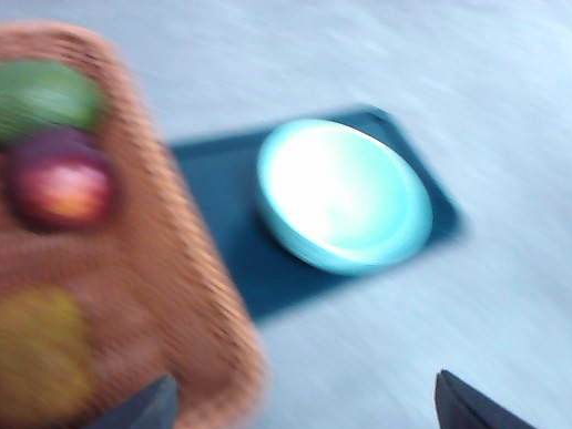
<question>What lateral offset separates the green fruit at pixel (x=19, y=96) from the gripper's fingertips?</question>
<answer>left 17.2cm</answer>
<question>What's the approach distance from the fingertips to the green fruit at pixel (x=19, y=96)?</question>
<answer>21.1cm</answer>
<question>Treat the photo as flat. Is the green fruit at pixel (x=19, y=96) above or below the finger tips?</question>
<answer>above</answer>
